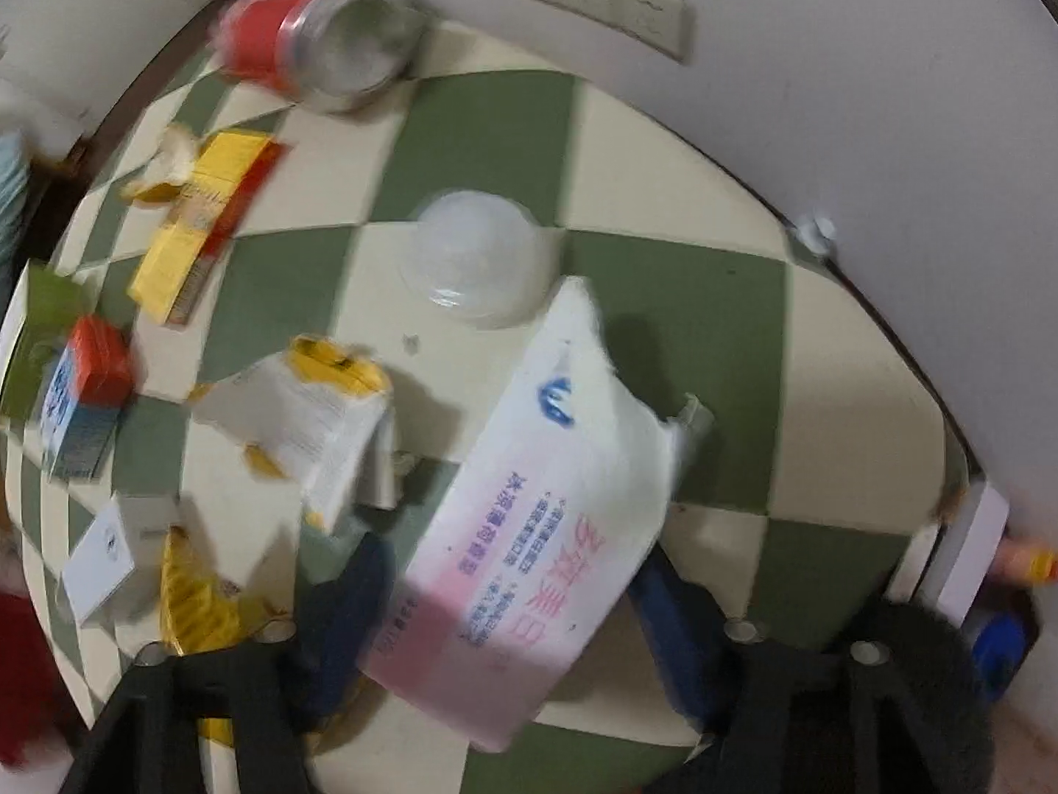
Query: Compute the norm of the vector from the green-and-cream chequered bench at pixel x=718, y=307 to the torn white-and-yellow wrapper at pixel x=320, y=417. Reply in plain English.
Result: approx 13.1 centimeters
Query: How wide is the pink-and-white wipes packet at pixel x=541, y=513, for grasping purposes? Reply in plain English.
Result: roughly 4.7 centimeters
Query: Say which is more distant from the camera: the green-and-cream chequered bench at pixel x=718, y=307 or the pink-and-white wipes packet at pixel x=541, y=513. Reply in plain English.
Result: The more distant is the green-and-cream chequered bench.
